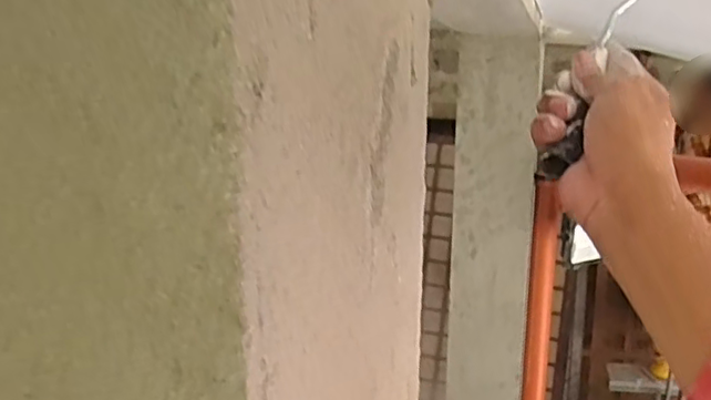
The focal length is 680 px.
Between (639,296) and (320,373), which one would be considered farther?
(639,296)

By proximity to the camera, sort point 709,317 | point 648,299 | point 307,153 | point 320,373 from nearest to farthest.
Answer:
point 307,153, point 320,373, point 709,317, point 648,299

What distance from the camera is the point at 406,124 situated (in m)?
0.368

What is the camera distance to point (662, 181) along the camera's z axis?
35.5 cm

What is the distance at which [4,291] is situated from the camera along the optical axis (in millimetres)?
215

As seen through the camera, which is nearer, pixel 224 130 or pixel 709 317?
pixel 224 130

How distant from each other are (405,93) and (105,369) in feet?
0.664

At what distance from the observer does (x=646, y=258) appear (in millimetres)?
353

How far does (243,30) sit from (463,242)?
6.298ft

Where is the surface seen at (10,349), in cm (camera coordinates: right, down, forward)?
(-9.2, 4.3, 21.7)

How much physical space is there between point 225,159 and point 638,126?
26.1cm

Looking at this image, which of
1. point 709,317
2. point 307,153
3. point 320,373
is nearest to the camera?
point 307,153

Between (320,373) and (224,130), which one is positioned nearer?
(224,130)

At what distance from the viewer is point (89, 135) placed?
0.653 ft

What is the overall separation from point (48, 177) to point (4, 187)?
0.013m

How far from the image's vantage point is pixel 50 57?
19.9 centimetres

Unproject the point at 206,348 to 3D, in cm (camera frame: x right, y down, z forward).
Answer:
(-3.9, 4.1, 20.1)

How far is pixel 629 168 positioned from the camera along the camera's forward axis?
14.27 inches

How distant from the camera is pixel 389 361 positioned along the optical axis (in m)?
0.363

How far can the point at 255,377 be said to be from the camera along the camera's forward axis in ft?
0.668

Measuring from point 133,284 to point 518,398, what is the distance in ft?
6.847

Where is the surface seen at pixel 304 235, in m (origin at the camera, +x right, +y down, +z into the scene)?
(-0.015, 0.012, 0.236)

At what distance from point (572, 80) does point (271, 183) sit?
29.1cm
